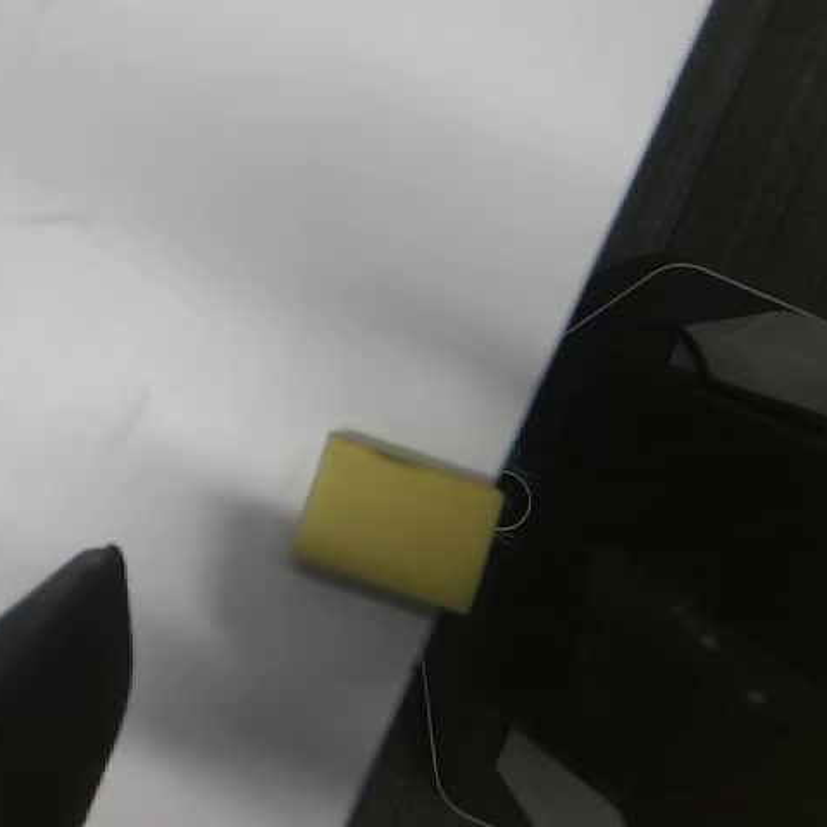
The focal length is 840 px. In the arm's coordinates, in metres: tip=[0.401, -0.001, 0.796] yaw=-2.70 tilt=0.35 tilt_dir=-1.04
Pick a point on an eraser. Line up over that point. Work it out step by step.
Eraser: at (400, 522)
Going straight down, the gripper lands at: (352, 571)
Offset right in the picture ≈ 0.008 m
Offset up in the picture ≈ 0.008 m
Picture right, in the arm's axes = (cos(yaw), sin(yaw)) = (cos(-2.70), sin(-2.70)) = (-0.904, -0.427)
Picture up, in the arm's axes = (-sin(yaw), cos(yaw)) = (0.427, -0.904)
Move = offset right × picture right + offset up × picture up = 0.008 × (-0.904, -0.427) + 0.008 × (0.427, -0.904) = (-0.004, -0.011) m
Goal = tip + move = (0.401, -0.001) + (-0.004, -0.011) = (0.397, -0.012) m
Distance to move = √((-0.004)² + (-0.011)²) = 0.012 m
Lined up before the move (within 0.02 m)? 0.012 < 0.02, so yes
